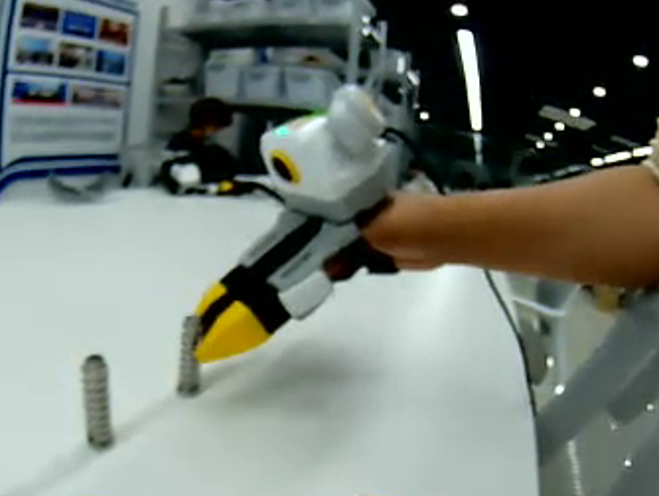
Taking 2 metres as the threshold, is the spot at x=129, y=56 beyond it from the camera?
Yes.

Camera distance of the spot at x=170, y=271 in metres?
About 0.51 metres.

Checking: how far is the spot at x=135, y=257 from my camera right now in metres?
About 0.55 metres.

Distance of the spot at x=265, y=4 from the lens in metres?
About 2.44 metres.

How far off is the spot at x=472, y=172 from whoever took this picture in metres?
About 5.93 metres.

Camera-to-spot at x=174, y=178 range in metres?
About 1.26 metres.

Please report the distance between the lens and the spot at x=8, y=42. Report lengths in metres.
About 1.54 metres.

